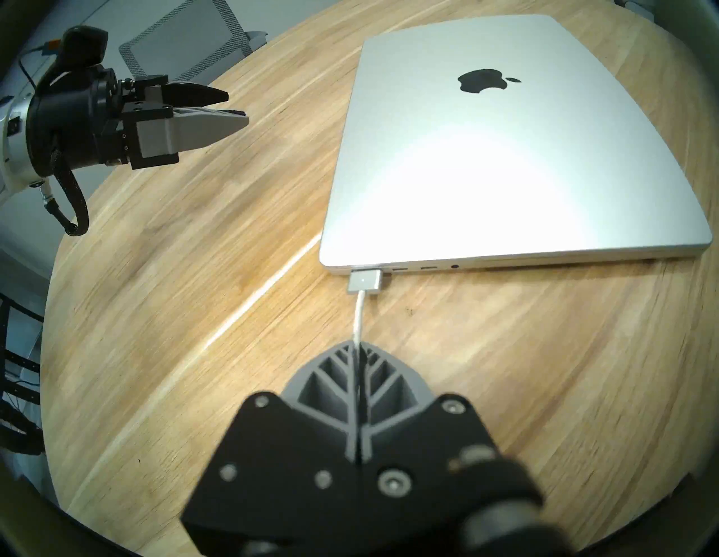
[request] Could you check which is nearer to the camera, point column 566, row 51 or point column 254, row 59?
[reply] That's point column 566, row 51.
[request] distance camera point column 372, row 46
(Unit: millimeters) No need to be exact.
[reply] About 271 mm from the camera.
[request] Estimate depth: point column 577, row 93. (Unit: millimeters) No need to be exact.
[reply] About 154 mm.
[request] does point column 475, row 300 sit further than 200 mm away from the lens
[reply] Nope.
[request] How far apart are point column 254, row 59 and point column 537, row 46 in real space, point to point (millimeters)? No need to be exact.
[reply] It comes to 475 mm.
